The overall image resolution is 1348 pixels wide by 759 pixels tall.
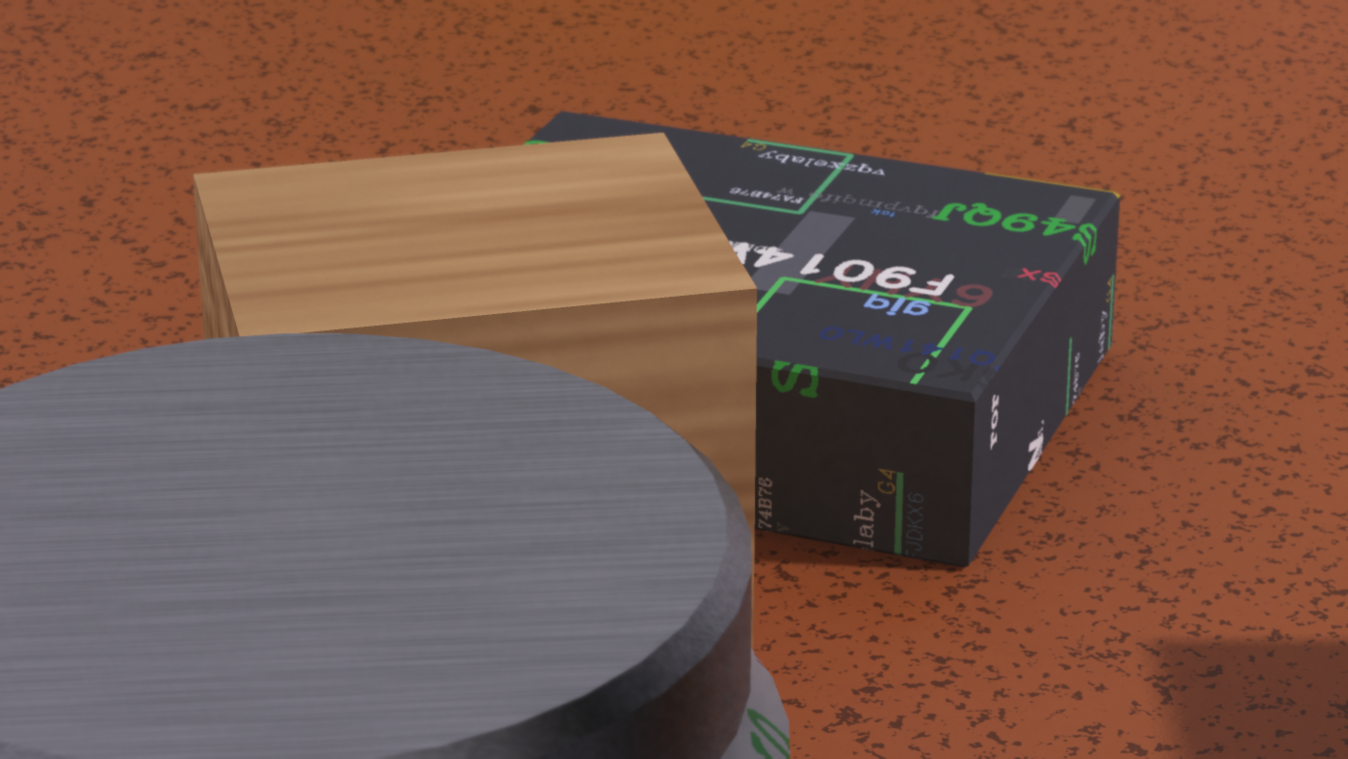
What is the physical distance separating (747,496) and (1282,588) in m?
0.087

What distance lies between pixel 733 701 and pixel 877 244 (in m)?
0.231

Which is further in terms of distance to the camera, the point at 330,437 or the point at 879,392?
the point at 879,392

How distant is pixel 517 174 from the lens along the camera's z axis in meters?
0.441

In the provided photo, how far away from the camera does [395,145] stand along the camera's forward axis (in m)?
0.607

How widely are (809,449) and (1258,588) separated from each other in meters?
0.061

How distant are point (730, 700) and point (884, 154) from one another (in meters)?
0.330

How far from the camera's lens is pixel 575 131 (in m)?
0.545

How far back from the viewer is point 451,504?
11.45 inches

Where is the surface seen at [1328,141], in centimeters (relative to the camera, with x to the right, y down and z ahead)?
(11.0, -4.0, 60.8)

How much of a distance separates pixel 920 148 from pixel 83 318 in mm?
146

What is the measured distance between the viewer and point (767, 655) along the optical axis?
17.95 inches

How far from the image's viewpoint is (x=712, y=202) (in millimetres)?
520

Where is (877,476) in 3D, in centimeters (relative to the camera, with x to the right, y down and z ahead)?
(2.7, 1.3, 47.4)

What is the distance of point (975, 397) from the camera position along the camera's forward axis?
46.5 cm

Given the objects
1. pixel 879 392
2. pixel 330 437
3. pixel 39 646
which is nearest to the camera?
pixel 39 646

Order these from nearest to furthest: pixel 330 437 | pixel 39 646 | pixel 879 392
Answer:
pixel 39 646 < pixel 330 437 < pixel 879 392

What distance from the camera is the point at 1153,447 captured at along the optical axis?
50.7 centimetres

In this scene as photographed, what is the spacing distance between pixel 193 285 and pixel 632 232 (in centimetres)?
14.8

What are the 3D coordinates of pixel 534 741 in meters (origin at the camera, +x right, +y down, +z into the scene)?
(-0.010, 0.026, 0.261)

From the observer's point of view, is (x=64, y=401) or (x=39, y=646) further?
(x=64, y=401)

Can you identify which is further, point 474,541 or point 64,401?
point 64,401

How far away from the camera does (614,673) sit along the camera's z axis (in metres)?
0.267
